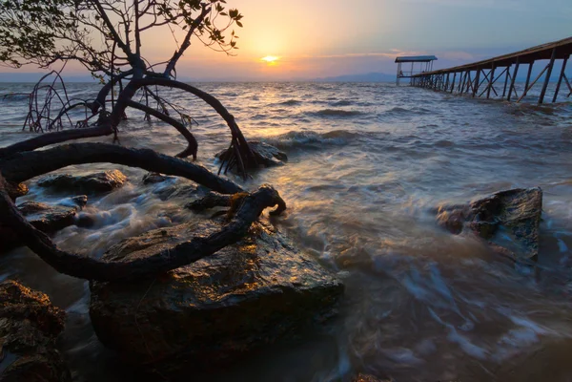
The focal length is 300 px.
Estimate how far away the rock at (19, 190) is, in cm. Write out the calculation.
Edges: (9, 195), (27, 185)
Actual span ≈ 15.6 cm
Span in pixels = sqrt((27 - 9)^2 + (195 - 185)^2) = 21 px
Distance = focal length * actual span / span in pixels = 300 * 15.6 / 21 = 222.9 cm
